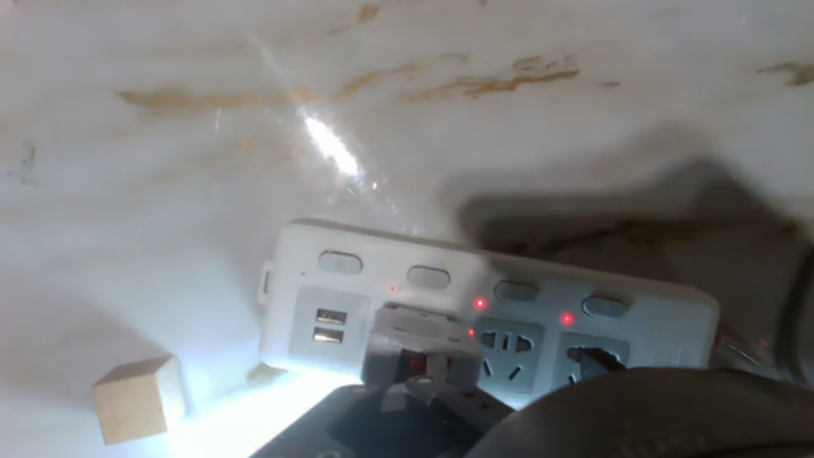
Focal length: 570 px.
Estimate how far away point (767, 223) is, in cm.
30.6
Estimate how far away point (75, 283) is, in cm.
29.2
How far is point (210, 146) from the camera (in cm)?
28.9
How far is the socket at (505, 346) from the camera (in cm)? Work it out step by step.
Actual size ≈ 3.3 cm
Endpoints: (500, 389), (509, 321)
Size in pixels = sqrt((509 - 500)^2 + (389 - 321)^2) = 69 px
Distance from the camera = focal length * actual size / size in pixels = 570 * 3.3 / 69 = 27.3 cm
